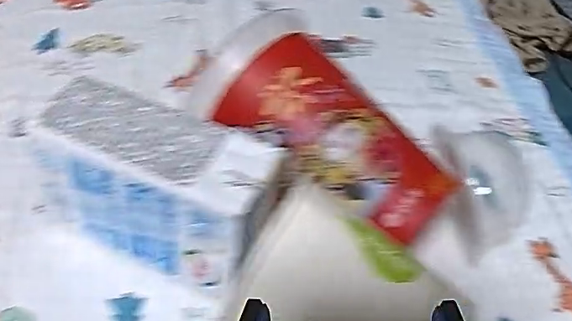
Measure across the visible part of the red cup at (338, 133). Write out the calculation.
Real size ~ 11.9 cm
Opposite edges: (224, 45), (438, 211)
Apparent size = sqrt((438 - 224)**2 + (211 - 45)**2) = 271 px
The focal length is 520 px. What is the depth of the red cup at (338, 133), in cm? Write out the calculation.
Distance = focal length * real size / apparent size = 520 * 11.9 / 271 = 22.8 cm
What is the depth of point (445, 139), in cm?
32.8
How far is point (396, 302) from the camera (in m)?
0.18
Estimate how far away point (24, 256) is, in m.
0.21
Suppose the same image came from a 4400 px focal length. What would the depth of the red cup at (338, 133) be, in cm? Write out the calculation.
Distance = focal length * real size / apparent size = 4400 * 11.9 / 271 = 193.2 cm
